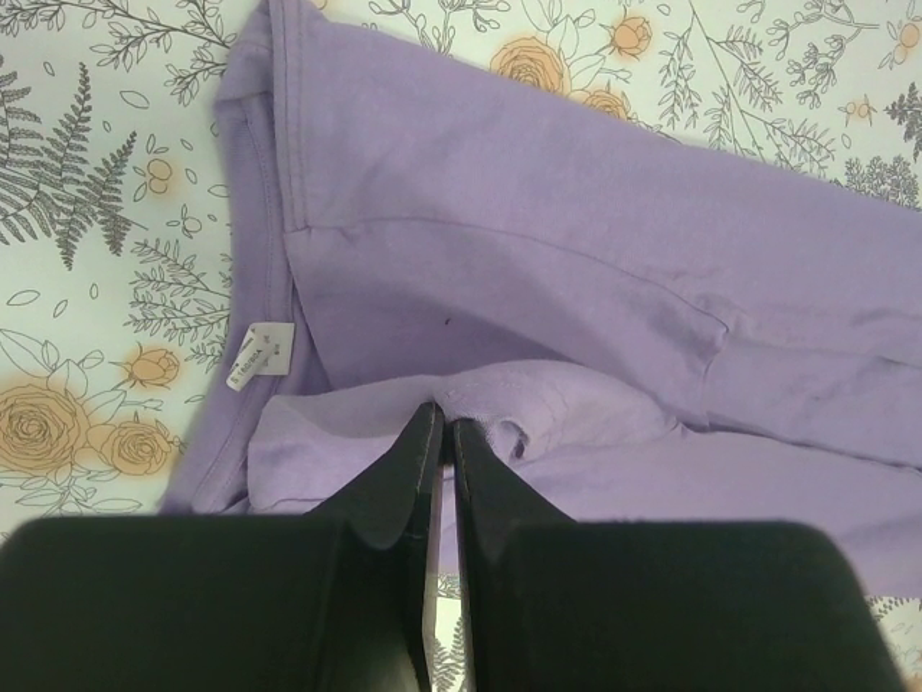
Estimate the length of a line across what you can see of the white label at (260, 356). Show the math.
Actual size ≈ 2.3 cm
Opposite edges: (238, 356), (290, 356)
Size in pixels = 290 - 238 = 52 px
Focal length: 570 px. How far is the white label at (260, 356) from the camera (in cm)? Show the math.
Distance from the camera = focal length · actual size / size in pixels = 570 · 2.3 / 52 = 25.2 cm
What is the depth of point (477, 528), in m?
0.07
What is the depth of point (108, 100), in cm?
21.7
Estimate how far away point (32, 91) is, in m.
0.21
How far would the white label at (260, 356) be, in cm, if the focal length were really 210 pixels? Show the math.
Distance from the camera = focal length · actual size / size in pixels = 210 · 2.3 / 52 = 9.3 cm
